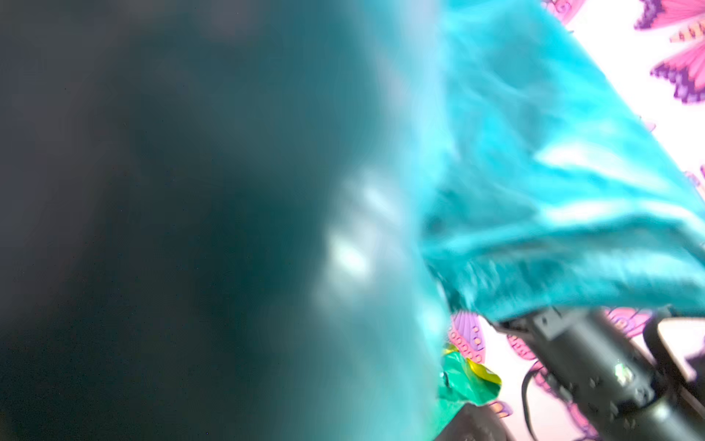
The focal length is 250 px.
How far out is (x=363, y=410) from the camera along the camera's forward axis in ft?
0.18

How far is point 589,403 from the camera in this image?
0.495ft

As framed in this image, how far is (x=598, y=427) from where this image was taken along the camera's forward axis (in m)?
0.15

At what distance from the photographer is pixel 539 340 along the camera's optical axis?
0.513 ft

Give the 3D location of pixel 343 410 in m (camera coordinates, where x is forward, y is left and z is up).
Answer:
(0.055, 0.000, -0.040)

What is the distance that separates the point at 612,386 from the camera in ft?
0.47

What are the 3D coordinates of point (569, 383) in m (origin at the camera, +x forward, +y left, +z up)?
(0.155, -0.144, -0.099)

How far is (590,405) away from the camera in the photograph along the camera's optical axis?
151 mm

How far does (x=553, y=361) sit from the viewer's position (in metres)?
0.16

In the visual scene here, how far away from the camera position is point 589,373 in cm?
14.9

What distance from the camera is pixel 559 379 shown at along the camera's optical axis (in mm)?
159
